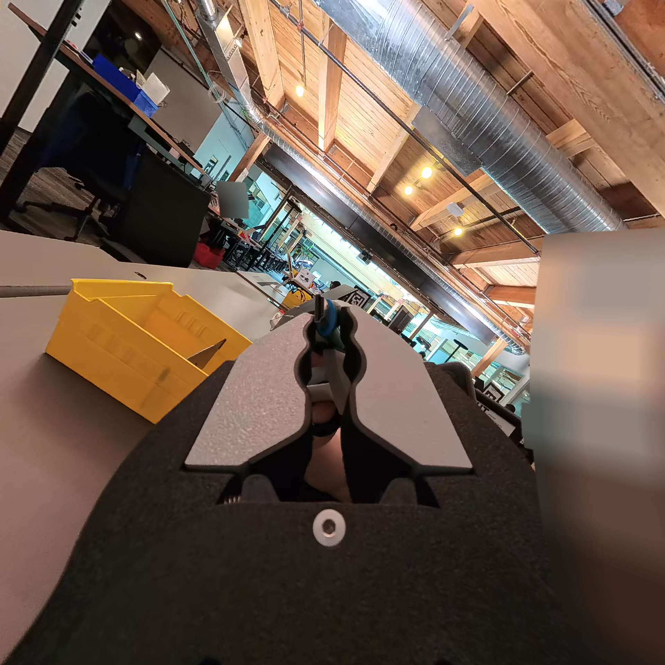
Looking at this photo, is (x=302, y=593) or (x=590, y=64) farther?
(x=590, y=64)

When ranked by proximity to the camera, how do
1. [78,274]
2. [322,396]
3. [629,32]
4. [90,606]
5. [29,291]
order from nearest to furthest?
[90,606], [322,396], [29,291], [78,274], [629,32]

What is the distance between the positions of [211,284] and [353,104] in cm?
457.7

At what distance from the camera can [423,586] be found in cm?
4.3

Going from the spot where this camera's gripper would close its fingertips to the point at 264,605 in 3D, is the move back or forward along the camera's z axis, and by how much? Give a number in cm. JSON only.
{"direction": "back", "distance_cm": 10.3}

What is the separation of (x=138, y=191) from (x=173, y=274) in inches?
19.04

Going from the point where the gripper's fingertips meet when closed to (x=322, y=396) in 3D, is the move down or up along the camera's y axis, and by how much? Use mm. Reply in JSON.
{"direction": "down", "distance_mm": 47}

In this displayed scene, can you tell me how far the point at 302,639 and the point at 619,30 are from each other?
2.79 m

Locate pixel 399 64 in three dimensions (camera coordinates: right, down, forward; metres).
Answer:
(0.491, -1.951, 2.035)

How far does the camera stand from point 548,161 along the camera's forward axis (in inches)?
81.19

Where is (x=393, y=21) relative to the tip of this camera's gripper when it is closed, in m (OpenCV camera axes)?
(0.407, -2.063, 1.717)

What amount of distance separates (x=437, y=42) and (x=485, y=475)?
2.76m

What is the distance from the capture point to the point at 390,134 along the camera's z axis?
431.1cm

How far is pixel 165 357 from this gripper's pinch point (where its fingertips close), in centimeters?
27.7

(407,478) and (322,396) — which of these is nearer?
(407,478)

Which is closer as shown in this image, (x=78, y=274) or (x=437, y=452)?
(x=437, y=452)

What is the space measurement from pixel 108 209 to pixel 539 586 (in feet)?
12.77

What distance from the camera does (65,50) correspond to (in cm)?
158.9

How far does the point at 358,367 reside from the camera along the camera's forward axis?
0.10m

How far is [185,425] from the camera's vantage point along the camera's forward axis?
0.07 m

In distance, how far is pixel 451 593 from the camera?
42 mm

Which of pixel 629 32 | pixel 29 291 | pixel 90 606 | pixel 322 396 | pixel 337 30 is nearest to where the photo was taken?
pixel 90 606

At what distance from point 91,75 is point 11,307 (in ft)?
7.38

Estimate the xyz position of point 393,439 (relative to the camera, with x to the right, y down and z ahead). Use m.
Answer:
(0.015, 0.026, 0.069)

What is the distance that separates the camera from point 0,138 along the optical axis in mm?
1286

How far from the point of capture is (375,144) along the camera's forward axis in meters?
4.83

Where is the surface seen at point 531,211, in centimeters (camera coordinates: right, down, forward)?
(170.7, -103.9, 238.9)
